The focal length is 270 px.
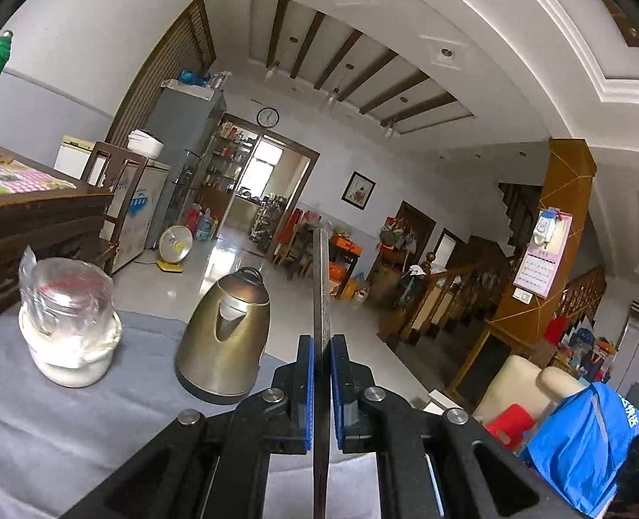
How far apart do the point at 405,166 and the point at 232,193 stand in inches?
124.24

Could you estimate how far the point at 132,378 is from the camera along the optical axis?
0.328m

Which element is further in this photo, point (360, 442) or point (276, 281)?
point (276, 281)

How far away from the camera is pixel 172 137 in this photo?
2.180m

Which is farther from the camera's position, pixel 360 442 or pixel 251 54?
pixel 251 54

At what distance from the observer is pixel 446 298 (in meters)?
3.078

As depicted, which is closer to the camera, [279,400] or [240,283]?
[279,400]

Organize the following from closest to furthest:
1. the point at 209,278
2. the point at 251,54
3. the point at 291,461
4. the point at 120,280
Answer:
the point at 291,461, the point at 120,280, the point at 209,278, the point at 251,54

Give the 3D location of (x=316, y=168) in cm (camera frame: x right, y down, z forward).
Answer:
(-5.0, -155.4, 441.0)

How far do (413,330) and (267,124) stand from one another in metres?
3.808

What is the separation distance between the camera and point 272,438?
0.061m

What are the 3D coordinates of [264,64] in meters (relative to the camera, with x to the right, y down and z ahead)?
(-0.773, -2.835, 3.068)

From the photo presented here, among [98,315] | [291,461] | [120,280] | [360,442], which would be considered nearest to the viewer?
[360,442]

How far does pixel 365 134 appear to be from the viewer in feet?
14.119

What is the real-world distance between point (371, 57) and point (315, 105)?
6.131 ft

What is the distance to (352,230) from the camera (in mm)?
4794

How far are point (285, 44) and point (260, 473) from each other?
358.2cm

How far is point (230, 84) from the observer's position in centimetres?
360.4

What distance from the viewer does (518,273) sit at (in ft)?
5.668

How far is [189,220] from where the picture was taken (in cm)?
356.2

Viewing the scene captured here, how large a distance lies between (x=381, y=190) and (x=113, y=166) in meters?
4.391

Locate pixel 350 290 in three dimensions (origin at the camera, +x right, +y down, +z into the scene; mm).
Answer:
(515, 513, 4479)

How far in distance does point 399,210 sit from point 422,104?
2.437 m
